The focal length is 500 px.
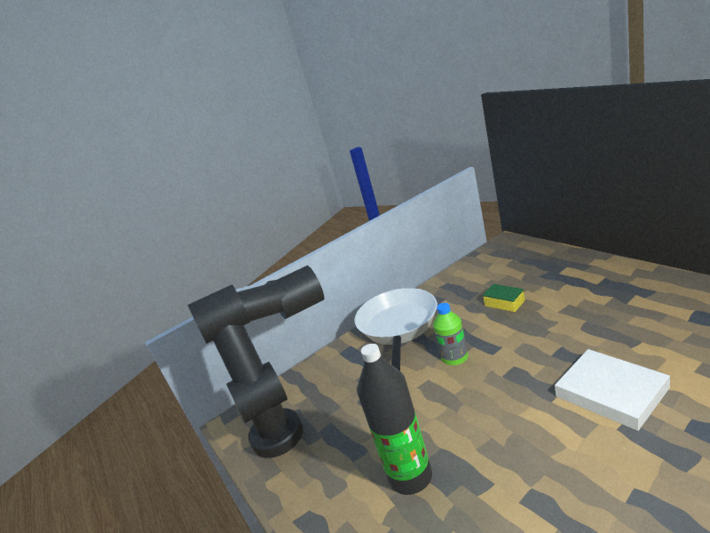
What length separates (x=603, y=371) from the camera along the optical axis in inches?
40.52

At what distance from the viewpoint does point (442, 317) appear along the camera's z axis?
1.181m

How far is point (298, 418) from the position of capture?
115.5 cm

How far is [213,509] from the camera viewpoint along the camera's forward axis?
6.605 ft

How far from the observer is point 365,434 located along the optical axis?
1100 millimetres

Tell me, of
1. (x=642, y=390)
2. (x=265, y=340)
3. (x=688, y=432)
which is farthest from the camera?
(x=265, y=340)

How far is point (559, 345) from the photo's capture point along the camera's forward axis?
3.879ft

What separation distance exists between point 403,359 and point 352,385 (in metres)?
0.149

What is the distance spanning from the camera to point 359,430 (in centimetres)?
111.6

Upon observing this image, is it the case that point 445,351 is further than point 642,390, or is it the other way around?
point 445,351

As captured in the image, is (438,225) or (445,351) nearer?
(445,351)

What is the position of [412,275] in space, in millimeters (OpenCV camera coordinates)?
(198, 32, 1730)

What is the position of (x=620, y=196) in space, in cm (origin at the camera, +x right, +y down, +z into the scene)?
(71.9, -18.8, 135.2)

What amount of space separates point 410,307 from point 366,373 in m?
0.666

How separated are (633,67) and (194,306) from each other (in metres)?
2.430

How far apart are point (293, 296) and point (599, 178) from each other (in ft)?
2.962

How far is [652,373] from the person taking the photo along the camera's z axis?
3.249 feet

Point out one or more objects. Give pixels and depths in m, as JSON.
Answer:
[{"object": "box", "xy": [613, 388], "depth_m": 0.984}, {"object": "bottle", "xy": [393, 423], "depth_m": 0.857}, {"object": "pan", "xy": [397, 318], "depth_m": 1.461}]
